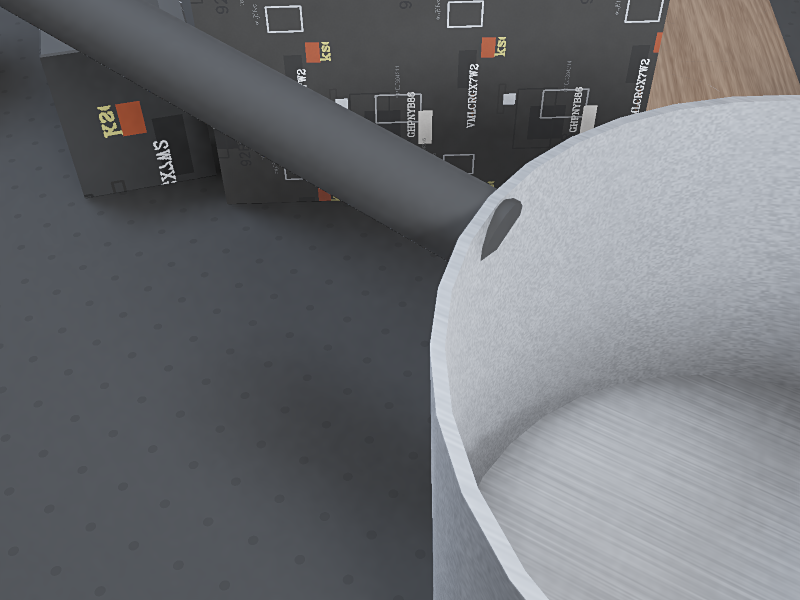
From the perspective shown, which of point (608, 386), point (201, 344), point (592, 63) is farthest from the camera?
point (592, 63)

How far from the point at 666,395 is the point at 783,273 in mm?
59

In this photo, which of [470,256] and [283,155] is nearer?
[470,256]

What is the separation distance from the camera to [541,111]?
1.213 ft

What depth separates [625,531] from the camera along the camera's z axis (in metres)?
0.27

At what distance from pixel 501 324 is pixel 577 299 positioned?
0.04 m

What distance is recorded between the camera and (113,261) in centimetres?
36.9

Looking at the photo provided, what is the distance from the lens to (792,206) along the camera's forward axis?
0.26 metres

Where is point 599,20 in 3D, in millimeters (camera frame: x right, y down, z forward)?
(79, -110, 342)

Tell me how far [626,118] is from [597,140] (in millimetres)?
12

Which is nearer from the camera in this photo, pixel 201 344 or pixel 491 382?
pixel 491 382

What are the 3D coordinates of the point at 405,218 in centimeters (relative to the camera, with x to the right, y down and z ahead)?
(0.1, -2.0, 21.4)

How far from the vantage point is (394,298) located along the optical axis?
0.35 metres

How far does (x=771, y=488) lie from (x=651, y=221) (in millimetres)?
97

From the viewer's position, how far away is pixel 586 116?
0.37 metres

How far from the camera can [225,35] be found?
0.34m

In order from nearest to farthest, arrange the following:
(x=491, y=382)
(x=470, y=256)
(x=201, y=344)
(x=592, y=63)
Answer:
(x=470, y=256)
(x=491, y=382)
(x=201, y=344)
(x=592, y=63)

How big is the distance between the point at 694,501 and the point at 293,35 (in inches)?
8.88

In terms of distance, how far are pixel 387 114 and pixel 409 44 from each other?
0.108 ft

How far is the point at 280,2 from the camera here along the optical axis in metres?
0.33

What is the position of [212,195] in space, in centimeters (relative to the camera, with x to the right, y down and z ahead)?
(-8.7, -4.8, 40.2)

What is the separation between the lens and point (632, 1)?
1.107ft
